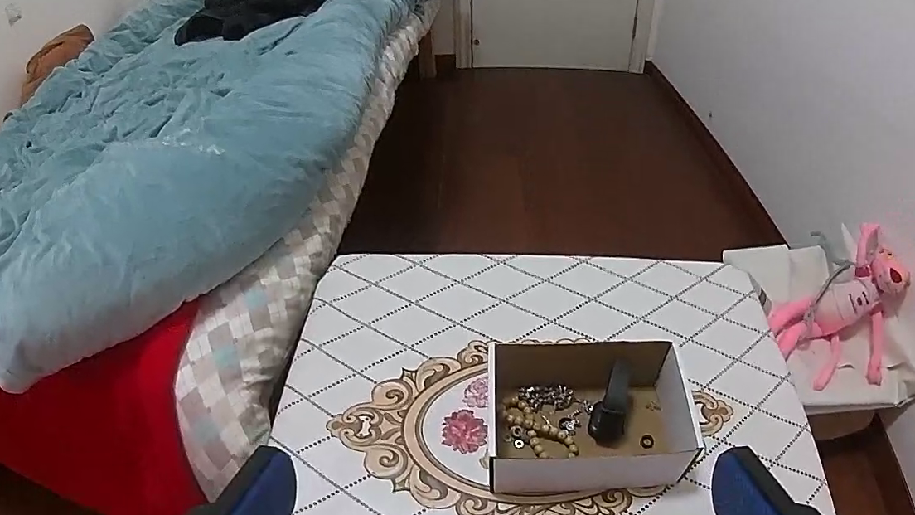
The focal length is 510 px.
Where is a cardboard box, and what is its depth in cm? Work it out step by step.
Location: (664, 413)
Endpoints: (593, 342), (596, 491)
Apparent size = √((596 - 593)² + (491 - 342)²) = 149 px
Real size ≈ 13.7 cm
Distance from the camera = focal length · real size / apparent size = 510 · 13.7 / 149 = 46.9 cm
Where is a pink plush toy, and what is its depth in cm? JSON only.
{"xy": [880, 282], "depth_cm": 78.5}
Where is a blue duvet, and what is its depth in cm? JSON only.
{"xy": [153, 166], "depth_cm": 49.7}
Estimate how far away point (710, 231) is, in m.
1.432
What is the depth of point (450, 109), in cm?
194.2
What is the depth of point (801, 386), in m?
0.788
